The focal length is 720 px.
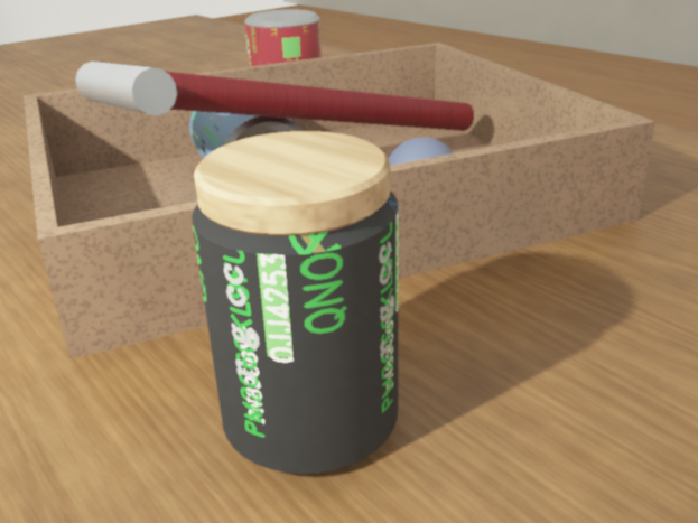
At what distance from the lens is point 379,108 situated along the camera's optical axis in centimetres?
56.6

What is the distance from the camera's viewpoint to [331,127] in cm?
72.1

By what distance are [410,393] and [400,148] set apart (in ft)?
0.72

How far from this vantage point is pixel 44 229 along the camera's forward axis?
0.37m

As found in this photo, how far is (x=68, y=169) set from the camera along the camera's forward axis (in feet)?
2.09

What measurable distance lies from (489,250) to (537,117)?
0.564 feet

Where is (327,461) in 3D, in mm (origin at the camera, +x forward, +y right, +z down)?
(308, -9, 86)

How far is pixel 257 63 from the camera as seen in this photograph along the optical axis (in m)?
0.70

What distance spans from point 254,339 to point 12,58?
38.90 inches

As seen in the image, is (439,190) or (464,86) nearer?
(439,190)

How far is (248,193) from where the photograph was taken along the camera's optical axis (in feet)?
0.85

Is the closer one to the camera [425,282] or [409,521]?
[409,521]

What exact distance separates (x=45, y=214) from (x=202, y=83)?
0.14m

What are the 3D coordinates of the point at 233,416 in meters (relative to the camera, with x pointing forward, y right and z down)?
(0.312, -0.050, 0.067)

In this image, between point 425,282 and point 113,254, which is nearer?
point 113,254

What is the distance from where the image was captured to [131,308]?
1.313 ft

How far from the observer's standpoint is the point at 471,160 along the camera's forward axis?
17.64 inches
